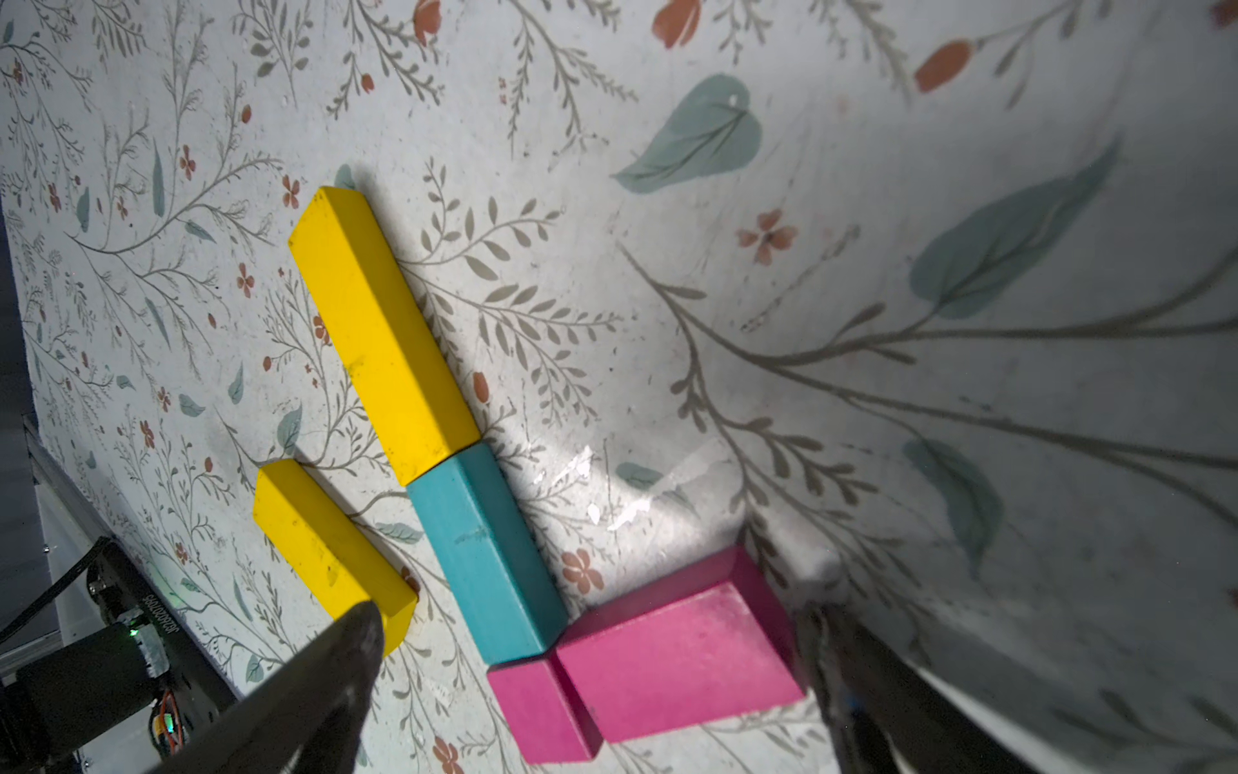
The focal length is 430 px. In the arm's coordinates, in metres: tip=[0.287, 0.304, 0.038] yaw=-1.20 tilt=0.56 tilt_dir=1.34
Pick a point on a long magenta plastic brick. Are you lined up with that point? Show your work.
Long magenta plastic brick: at (676, 660)
Going straight down, the gripper lands at: (655, 560)
Error right in the picture: about 0.012 m
Error up in the picture: about -0.014 m
Picture right, in the arm's axes = (cos(yaw), sin(yaw)) = (cos(-1.20), sin(-1.20)) = (0.362, -0.932)
Picture up, in the arm's axes = (-sin(yaw), cos(yaw)) = (0.932, 0.362)
Move = error right * picture right + error up * picture up = 0.012 * (0.362, -0.932) + (-0.014) * (0.932, 0.362) = (-0.009, -0.016) m
Goal = tip + move = (0.287, 0.304) + (-0.009, -0.016) = (0.278, 0.288) m
Distance to move = sqrt((-0.009)^2 + (-0.016)^2) = 0.018 m
Lined up (within 0.02 m)? 0.018 < 0.02, so yes
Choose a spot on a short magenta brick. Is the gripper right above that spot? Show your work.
Short magenta brick: at (539, 710)
Going straight down, the gripper lands at: (655, 560)
Error right in the picture: about -0.030 m
Error up in the picture: about -0.047 m
Picture right, in the arm's axes = (cos(yaw), sin(yaw)) = (cos(-1.20), sin(-1.20)) = (0.362, -0.932)
Picture up, in the arm's axes = (-sin(yaw), cos(yaw)) = (0.932, 0.362)
Move = error right * picture right + error up * picture up = -0.030 * (0.362, -0.932) + (-0.047) * (0.932, 0.362) = (-0.055, 0.011) m
Goal = tip + move = (0.287, 0.304) + (-0.055, 0.011) = (0.232, 0.315) m
Distance to move = sqrt((-0.055)^2 + 0.011^2) = 0.056 m
Lined up (within 0.02 m)? 0.056 >= 0.02, so no
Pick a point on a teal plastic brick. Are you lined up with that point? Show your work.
Teal plastic brick: at (485, 549)
Going straight down, the gripper lands at: (655, 560)
Error right in the picture: about -0.048 m
Error up in the picture: about -0.002 m
Picture right, in the arm's axes = (cos(yaw), sin(yaw)) = (cos(-1.20), sin(-1.20)) = (0.362, -0.932)
Picture up, in the arm's axes = (-sin(yaw), cos(yaw)) = (0.932, 0.362)
Move = error right * picture right + error up * picture up = -0.048 * (0.362, -0.932) + (-0.002) * (0.932, 0.362) = (-0.019, 0.044) m
Goal = tip + move = (0.287, 0.304) + (-0.019, 0.044) = (0.268, 0.348) m
Distance to move = sqrt((-0.019)^2 + 0.044^2) = 0.048 m
Lined up (within 0.02 m)? 0.048 >= 0.02, so no
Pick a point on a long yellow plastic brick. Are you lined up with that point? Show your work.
Long yellow plastic brick: at (382, 336)
Going straight down, the gripper lands at: (655, 560)
Error right in the picture: about -0.084 m
Error up in the picture: about 0.056 m
Picture right, in the arm's axes = (cos(yaw), sin(yaw)) = (cos(-1.20), sin(-1.20)) = (0.362, -0.932)
Picture up, in the arm's axes = (-sin(yaw), cos(yaw)) = (0.932, 0.362)
Move = error right * picture right + error up * picture up = -0.084 * (0.362, -0.932) + 0.056 * (0.932, 0.362) = (0.022, 0.099) m
Goal = tip + move = (0.287, 0.304) + (0.022, 0.099) = (0.309, 0.403) m
Distance to move = sqrt(0.022^2 + 0.099^2) = 0.101 m
Lined up (within 0.02 m)? 0.101 >= 0.02, so no
